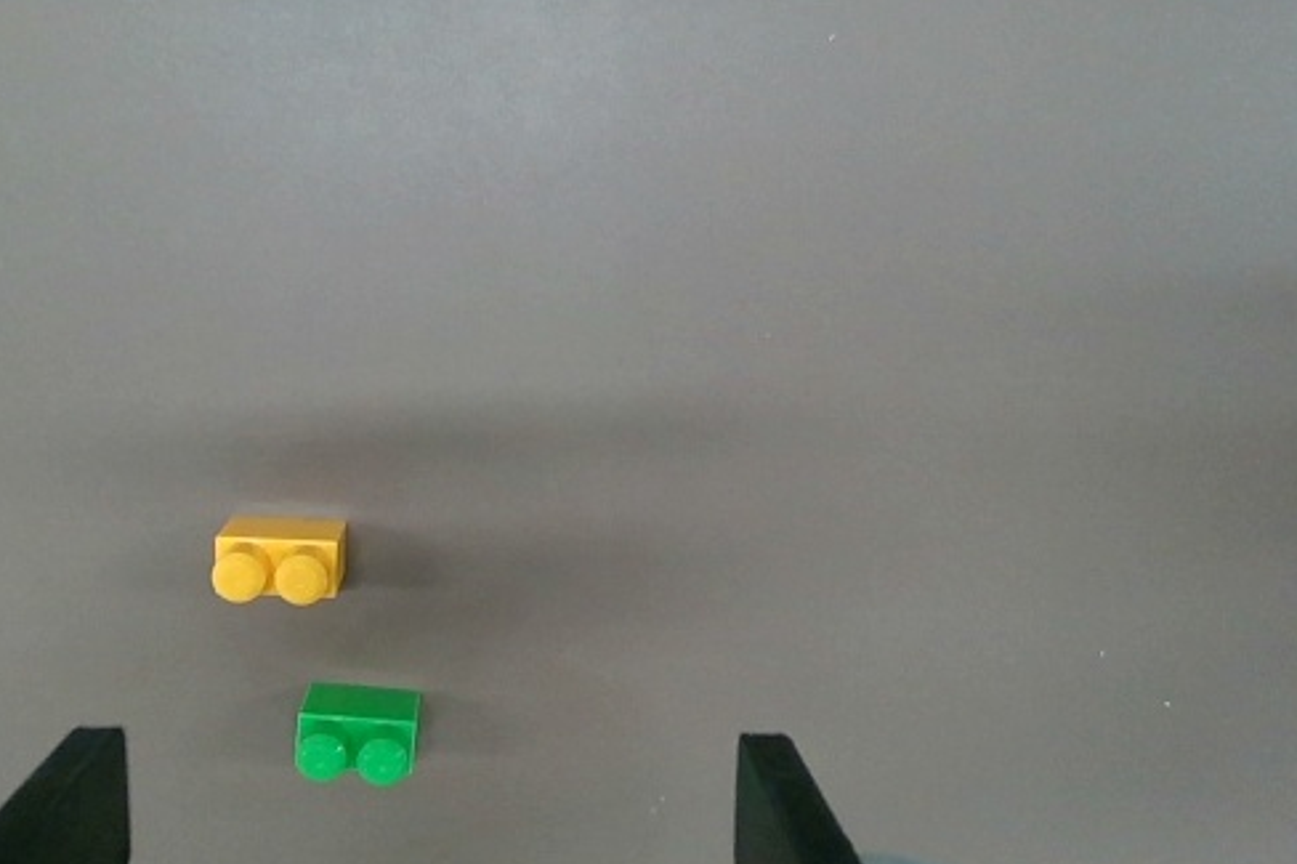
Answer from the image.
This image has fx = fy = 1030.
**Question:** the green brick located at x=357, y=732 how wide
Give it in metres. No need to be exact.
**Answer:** 0.06 metres, roughly.

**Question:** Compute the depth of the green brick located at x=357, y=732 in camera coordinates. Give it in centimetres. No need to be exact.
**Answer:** The camera is 54 centimetres from the green brick located at x=357, y=732.

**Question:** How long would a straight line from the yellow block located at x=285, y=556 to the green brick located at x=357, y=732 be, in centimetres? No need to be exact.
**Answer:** It comes to 10 centimetres.

